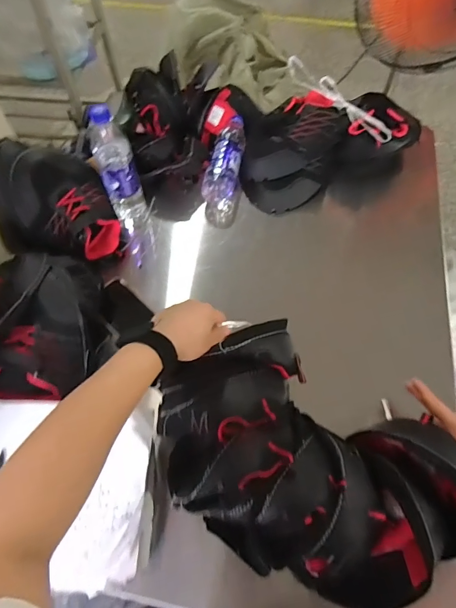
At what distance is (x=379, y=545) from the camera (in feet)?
1.580

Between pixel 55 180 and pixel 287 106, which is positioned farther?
pixel 287 106

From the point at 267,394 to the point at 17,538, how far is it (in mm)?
302

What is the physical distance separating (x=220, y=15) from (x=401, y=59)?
77.1 centimetres

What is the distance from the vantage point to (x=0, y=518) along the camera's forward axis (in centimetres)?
27.5

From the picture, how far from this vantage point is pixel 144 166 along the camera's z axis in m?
0.825

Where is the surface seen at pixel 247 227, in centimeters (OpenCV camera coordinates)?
(4.0, -15.9, 83.2)

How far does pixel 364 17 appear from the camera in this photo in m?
0.867

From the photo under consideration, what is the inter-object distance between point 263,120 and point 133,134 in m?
0.304

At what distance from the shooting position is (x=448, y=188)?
6.430 feet

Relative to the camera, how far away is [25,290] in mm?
581

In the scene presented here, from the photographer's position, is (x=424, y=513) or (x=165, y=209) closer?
(x=424, y=513)

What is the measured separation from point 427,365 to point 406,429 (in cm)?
20.8

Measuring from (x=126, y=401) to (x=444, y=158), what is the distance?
2126 millimetres

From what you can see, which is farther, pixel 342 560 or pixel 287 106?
pixel 287 106

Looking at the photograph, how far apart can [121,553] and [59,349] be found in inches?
11.06

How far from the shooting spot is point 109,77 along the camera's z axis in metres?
1.286

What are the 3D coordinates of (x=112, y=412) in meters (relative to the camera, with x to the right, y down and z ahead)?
(-0.104, 0.098, 0.358)

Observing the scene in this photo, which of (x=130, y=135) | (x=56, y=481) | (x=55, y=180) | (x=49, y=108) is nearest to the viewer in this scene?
(x=56, y=481)

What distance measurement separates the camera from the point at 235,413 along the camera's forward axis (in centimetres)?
47.4

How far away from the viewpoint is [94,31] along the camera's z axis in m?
1.078

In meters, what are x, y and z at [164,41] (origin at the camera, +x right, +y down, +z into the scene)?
(-0.228, -0.938, 1.424)

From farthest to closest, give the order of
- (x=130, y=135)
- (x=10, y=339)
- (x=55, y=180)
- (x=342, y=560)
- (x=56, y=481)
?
(x=130, y=135) → (x=55, y=180) → (x=10, y=339) → (x=342, y=560) → (x=56, y=481)
